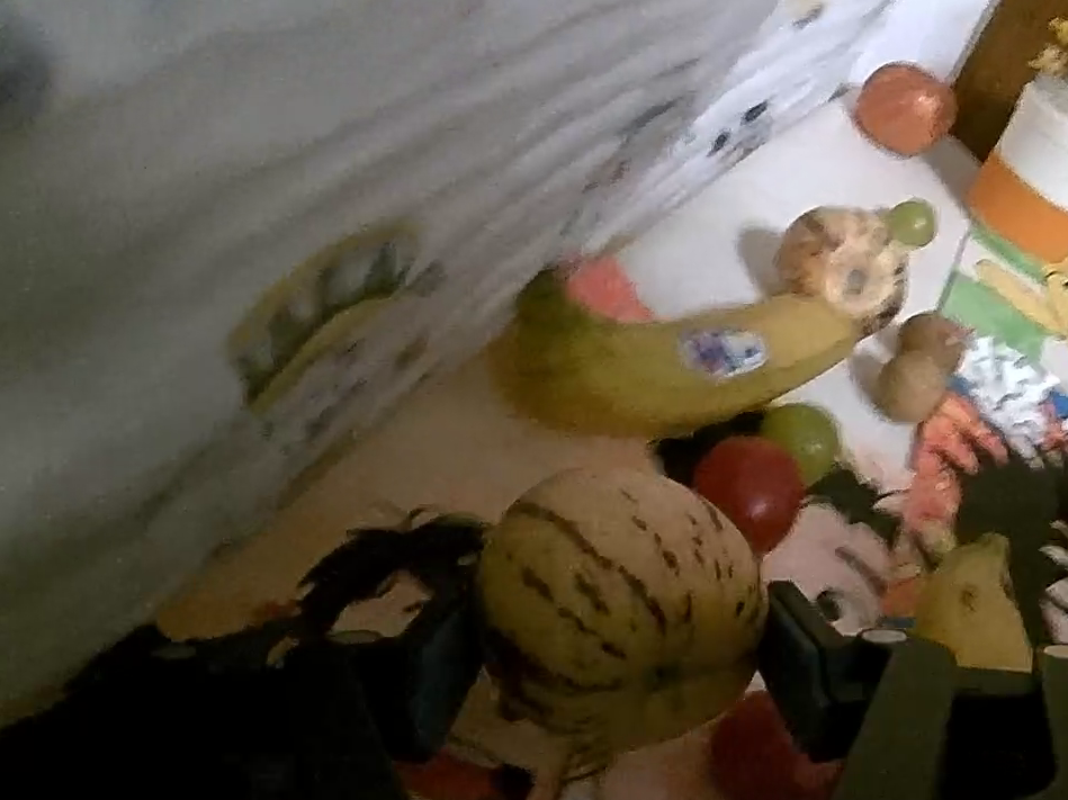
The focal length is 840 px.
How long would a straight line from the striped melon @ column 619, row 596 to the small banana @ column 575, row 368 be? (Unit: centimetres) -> 9.4 cm
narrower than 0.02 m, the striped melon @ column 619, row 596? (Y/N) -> N
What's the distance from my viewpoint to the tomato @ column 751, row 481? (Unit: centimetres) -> 21.7 cm
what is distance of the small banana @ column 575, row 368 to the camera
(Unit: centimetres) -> 20.6 cm
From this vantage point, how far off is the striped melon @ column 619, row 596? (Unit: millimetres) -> 120 mm
